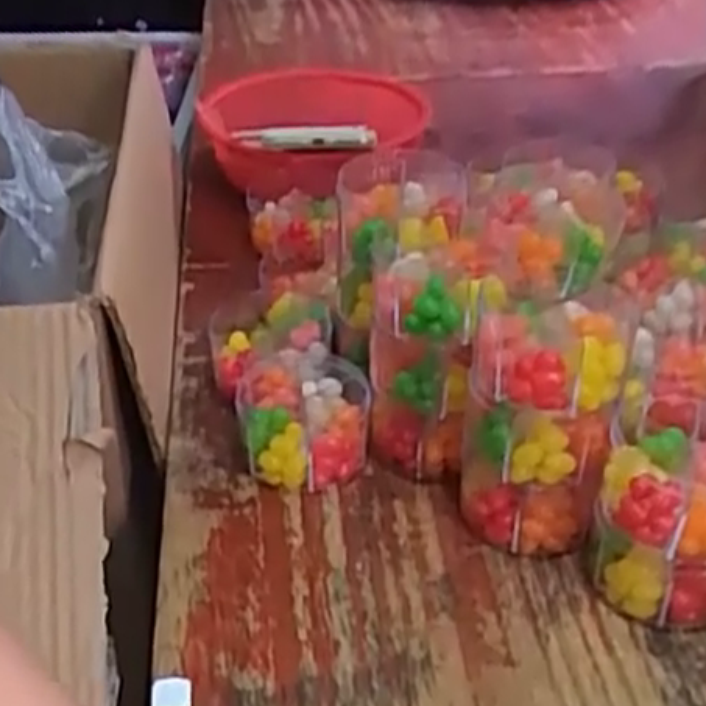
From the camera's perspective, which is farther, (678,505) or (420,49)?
(420,49)

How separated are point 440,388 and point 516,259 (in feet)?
0.228

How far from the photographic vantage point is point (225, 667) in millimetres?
434

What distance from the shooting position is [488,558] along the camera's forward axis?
1.590ft

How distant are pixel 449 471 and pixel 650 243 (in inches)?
7.51

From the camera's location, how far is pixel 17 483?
44.9 cm

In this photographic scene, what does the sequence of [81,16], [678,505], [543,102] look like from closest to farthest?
[678,505] → [543,102] → [81,16]

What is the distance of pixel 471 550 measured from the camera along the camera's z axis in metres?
0.487

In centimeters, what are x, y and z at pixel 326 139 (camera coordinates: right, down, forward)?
(-1.8, -13.9, 69.7)

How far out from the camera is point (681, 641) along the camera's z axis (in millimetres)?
444

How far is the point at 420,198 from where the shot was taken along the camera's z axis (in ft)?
1.788

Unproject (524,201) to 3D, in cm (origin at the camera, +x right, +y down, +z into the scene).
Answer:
(8.1, -7.1, 51.0)

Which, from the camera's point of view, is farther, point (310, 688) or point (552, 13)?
point (552, 13)

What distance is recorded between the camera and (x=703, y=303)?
0.520 m

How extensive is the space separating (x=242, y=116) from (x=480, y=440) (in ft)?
1.543

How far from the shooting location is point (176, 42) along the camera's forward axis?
41.17 inches

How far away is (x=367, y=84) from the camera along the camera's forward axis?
79.4 centimetres

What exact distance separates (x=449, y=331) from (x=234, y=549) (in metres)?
0.142

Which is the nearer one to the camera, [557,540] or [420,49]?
[557,540]

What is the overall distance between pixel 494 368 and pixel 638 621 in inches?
4.91

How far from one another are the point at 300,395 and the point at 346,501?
0.212 feet

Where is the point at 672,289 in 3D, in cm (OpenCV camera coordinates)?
(15.5, -3.1, 52.6)

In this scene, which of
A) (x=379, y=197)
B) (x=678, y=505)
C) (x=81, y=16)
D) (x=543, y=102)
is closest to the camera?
(x=678, y=505)
